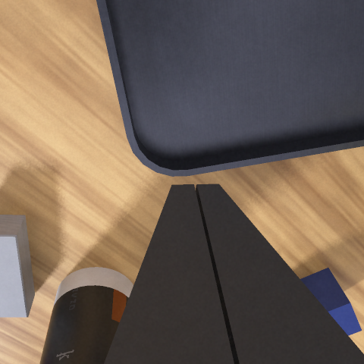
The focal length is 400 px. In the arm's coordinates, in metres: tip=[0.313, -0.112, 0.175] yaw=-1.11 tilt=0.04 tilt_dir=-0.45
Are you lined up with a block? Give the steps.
Block: at (4, 264)
Spot straight below the gripper: (169, 99)
Offset right in the image ≈ -0.086 m
Offset up in the image ≈ -0.080 m
Image right, in the arm's axes = (cos(yaw), sin(yaw)) = (cos(-1.11), sin(-1.11)) = (0.445, -0.896)
Image up, in the arm's axes = (-sin(yaw), cos(yaw)) = (0.896, 0.445)
Move = offset right · image right + offset up · image up = -0.086 · (0.445, -0.896) + (-0.080) · (0.896, 0.445) = (-0.110, 0.041) m
New position = tip + move = (0.313, -0.112) + (-0.110, 0.041) = (0.203, -0.071) m
Distance to move = √((-0.110)² + 0.041²) = 0.117 m
Lined up (within 0.02 m)? 0.117 ≥ 0.02, so no
